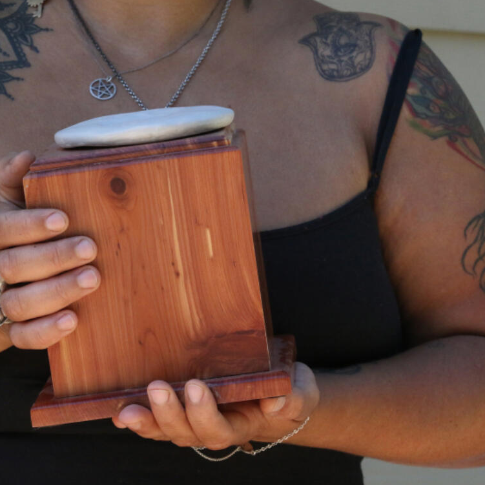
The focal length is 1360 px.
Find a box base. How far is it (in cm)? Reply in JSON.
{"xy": [139, 396], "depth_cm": 71.9}
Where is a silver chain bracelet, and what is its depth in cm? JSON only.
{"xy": [254, 451], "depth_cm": 82.5}
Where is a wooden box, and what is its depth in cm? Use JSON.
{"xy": [161, 277], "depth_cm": 71.4}
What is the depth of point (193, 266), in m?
0.711
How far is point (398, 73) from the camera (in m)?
0.889
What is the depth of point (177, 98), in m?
0.888
